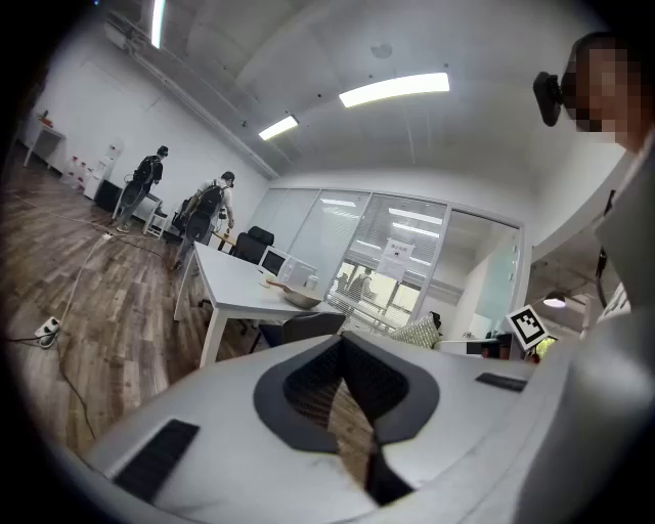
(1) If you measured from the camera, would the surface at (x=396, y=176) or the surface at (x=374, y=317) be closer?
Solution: the surface at (x=374, y=317)
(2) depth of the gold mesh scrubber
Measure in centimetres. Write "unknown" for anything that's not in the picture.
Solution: unknown
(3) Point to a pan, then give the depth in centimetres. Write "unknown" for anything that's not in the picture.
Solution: (x=300, y=298), 86 cm
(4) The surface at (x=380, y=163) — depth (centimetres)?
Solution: ~228 cm
